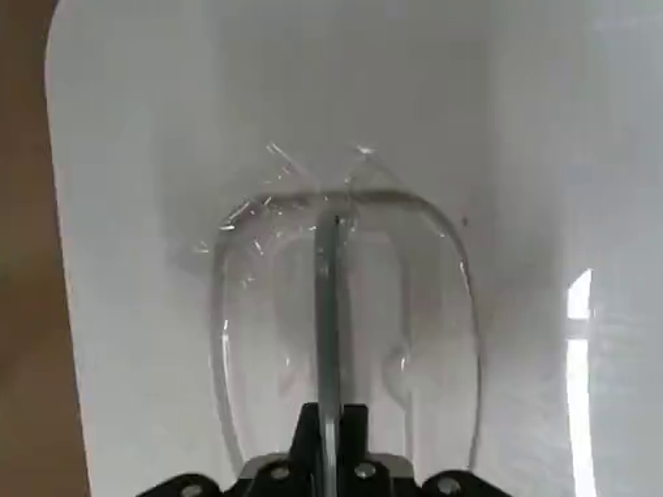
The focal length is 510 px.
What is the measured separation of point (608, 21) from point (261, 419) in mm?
181

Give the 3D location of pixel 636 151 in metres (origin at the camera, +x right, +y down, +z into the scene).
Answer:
(0.095, -0.030, 0.150)

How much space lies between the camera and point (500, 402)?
173mm

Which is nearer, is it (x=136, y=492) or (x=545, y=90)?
(x=545, y=90)

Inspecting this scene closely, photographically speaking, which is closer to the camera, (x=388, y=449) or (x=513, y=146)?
(x=513, y=146)

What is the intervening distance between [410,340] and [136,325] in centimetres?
11.1

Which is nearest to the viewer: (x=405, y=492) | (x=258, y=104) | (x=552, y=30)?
(x=405, y=492)

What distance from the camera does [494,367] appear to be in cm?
17.3

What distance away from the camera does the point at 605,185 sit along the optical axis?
6.06 inches

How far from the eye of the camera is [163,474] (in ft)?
0.695

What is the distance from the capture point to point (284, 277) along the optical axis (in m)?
0.186

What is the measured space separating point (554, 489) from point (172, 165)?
0.182 metres

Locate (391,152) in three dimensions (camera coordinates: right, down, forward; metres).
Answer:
(0.021, -0.033, 0.172)

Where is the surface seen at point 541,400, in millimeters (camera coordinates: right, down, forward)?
(73, 53, 170)

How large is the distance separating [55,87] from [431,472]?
0.668 ft

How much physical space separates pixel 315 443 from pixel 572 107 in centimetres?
12.5

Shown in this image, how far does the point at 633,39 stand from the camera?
14.5 cm

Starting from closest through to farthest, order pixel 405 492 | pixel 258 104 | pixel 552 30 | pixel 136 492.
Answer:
pixel 405 492 < pixel 552 30 < pixel 258 104 < pixel 136 492

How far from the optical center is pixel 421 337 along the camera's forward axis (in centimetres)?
17.6

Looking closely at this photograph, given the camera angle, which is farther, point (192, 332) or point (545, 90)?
point (192, 332)

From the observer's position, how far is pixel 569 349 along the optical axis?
0.165 meters

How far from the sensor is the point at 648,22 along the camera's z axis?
0.144m

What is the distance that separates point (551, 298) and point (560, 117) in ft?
0.194
